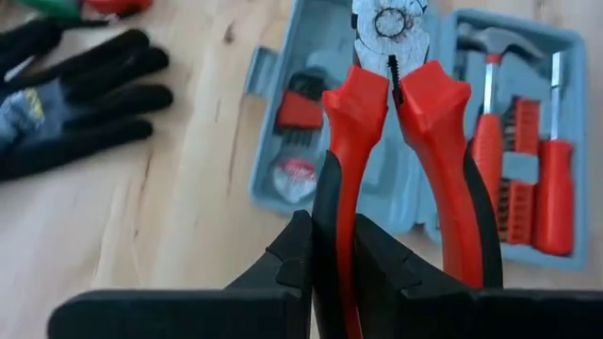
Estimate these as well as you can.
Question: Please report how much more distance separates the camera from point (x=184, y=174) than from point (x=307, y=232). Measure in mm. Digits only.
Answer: 156

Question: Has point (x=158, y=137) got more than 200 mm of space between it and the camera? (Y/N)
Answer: Y

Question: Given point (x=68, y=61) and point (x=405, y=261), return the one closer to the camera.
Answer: point (x=405, y=261)

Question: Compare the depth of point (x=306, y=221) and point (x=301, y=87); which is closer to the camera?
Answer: point (x=306, y=221)

